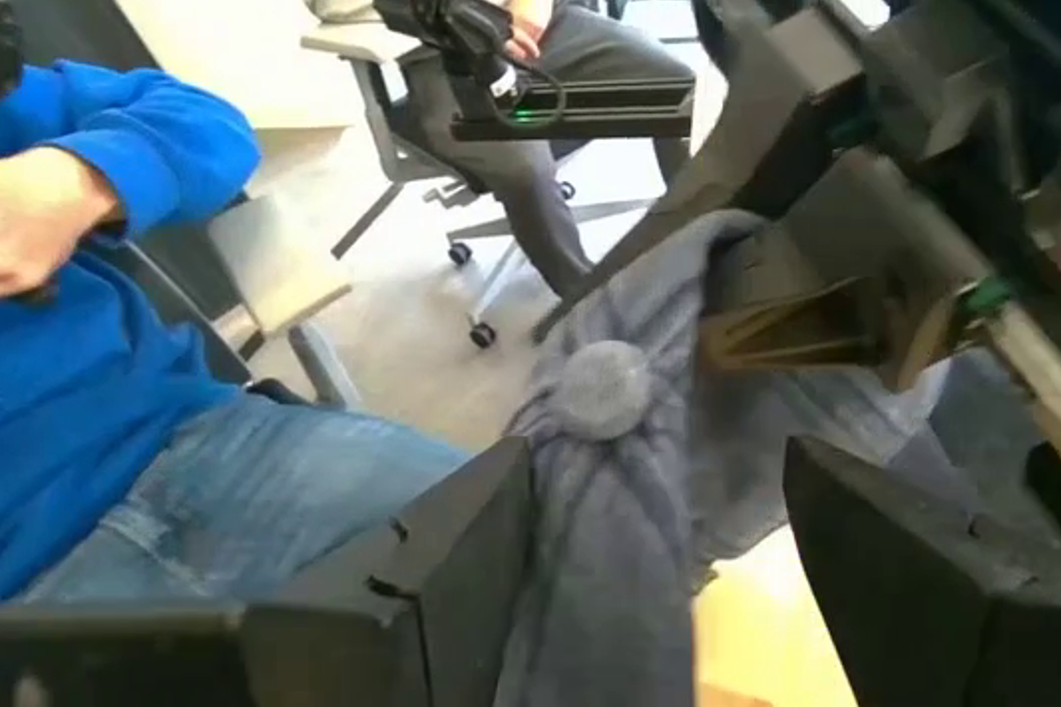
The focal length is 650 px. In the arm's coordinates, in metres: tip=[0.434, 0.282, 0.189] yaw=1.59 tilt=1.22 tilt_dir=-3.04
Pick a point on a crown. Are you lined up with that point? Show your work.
Crown: at (600, 486)
Where the gripper would land if it went straight down: (663, 458)
Offset right in the picture ≈ -0.010 m
Offset up in the picture ≈ -0.008 m
Picture right, in the arm's axes = (cos(yaw), sin(yaw)) = (cos(1.59), sin(1.59)) = (-0.019, 1.000)
Picture up, in the arm's axes = (-sin(yaw), cos(yaw)) = (-1.000, -0.019)
Move = offset right * picture right + offset up * picture up = -0.010 * (-0.019, 1.000) + (-0.008) * (-1.000, -0.019) = (0.008, -0.010) m
Goal = tip + move = (0.434, 0.282) + (0.008, -0.010) = (0.442, 0.272) m
Length of the move = sqrt(0.008^2 + (-0.010)^2) = 0.013 m
Lined up (within 0.02 m)? 0.013 < 0.02, so yes
